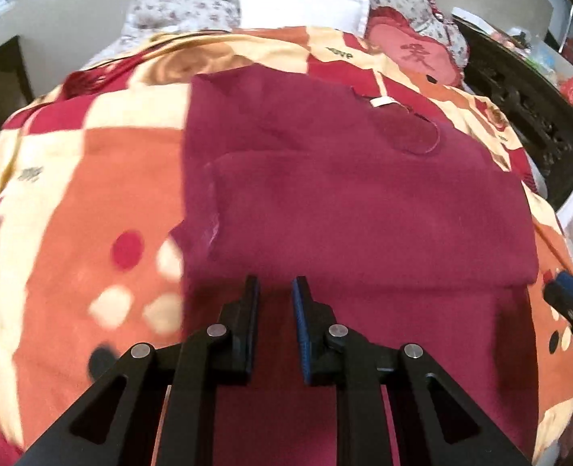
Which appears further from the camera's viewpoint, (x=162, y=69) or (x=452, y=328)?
(x=162, y=69)

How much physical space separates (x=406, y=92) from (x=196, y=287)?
0.44 m

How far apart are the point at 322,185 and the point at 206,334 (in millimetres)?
141

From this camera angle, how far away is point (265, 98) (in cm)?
19.5

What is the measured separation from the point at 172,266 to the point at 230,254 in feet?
0.15

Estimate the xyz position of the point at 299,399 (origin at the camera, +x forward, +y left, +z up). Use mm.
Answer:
(124, -9, -99)

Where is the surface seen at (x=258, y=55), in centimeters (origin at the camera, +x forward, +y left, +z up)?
(29.3, 3.7, 25.9)

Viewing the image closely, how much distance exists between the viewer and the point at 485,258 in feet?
0.59

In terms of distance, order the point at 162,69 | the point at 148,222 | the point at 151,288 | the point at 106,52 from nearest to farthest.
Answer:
the point at 151,288 < the point at 148,222 < the point at 162,69 < the point at 106,52

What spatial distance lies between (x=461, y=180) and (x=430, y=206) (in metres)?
0.06

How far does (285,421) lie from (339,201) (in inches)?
6.13

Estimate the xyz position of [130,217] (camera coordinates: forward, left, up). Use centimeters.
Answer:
(16.8, 12.2, 1.2)

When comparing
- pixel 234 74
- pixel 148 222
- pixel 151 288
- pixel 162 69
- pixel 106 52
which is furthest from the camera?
pixel 106 52

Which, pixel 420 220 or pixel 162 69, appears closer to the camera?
pixel 420 220

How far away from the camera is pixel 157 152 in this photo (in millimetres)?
188

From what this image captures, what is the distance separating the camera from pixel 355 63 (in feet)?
1.18

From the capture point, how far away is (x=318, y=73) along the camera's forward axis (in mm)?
331

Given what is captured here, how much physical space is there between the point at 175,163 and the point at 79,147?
4.66 inches

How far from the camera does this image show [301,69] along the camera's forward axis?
0.32m

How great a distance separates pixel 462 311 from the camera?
15.7cm

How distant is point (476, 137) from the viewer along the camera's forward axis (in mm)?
342

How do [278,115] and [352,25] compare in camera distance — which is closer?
[278,115]

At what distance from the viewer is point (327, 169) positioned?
0.621 feet
